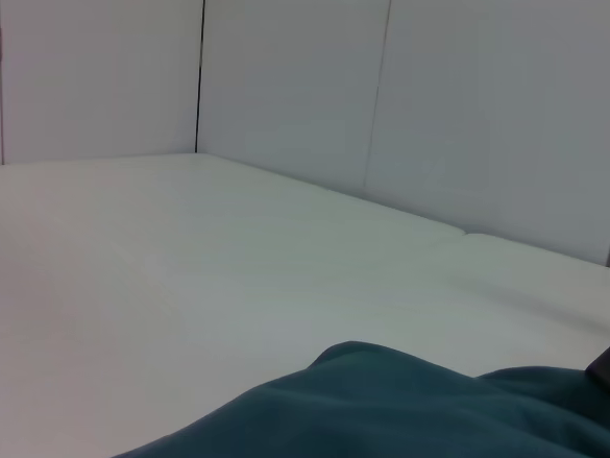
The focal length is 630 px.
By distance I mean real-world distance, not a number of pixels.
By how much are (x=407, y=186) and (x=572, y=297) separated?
36.4 cm

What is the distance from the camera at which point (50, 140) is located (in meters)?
1.00

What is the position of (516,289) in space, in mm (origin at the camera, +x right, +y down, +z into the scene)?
(230, 66, 694)

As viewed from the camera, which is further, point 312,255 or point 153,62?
point 153,62

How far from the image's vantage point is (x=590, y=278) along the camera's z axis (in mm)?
766

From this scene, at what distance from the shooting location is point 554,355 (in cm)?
53.8

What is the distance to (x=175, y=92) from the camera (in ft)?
3.86

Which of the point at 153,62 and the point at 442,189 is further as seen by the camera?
the point at 153,62

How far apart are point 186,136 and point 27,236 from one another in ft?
1.94

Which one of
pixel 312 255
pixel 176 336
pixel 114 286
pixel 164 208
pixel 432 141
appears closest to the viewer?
pixel 176 336

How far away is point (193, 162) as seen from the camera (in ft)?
3.79

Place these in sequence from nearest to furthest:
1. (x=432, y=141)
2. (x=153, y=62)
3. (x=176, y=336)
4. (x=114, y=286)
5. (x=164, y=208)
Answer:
(x=176, y=336) → (x=114, y=286) → (x=164, y=208) → (x=432, y=141) → (x=153, y=62)

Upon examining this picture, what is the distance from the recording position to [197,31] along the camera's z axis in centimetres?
118.3

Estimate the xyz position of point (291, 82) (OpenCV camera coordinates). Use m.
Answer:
(-0.023, -0.251, 1.100)

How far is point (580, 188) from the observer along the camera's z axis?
846 millimetres

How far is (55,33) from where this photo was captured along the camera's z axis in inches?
37.94

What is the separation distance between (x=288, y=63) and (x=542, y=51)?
0.42 metres

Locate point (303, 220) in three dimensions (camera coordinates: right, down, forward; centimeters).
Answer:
(-0.1, -1.1, 86.4)

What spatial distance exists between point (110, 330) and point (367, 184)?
0.63 meters

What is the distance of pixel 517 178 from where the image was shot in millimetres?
893

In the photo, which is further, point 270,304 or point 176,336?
point 270,304

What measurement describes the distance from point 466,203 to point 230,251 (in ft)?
1.34

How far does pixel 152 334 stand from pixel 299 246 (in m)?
0.29
